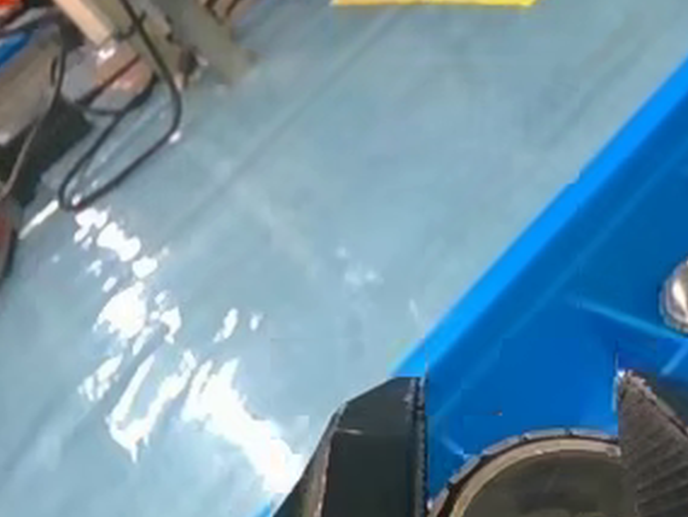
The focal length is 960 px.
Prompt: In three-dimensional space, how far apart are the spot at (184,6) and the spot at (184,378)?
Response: 420 millimeters.

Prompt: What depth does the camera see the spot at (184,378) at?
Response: 499 millimeters.

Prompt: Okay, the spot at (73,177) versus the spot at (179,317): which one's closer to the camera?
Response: The spot at (179,317).

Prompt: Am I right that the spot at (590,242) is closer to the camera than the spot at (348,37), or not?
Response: Yes.

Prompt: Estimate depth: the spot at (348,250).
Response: 493 millimeters.

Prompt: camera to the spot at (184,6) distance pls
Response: 815 millimeters.

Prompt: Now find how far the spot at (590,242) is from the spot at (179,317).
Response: 330 millimeters.

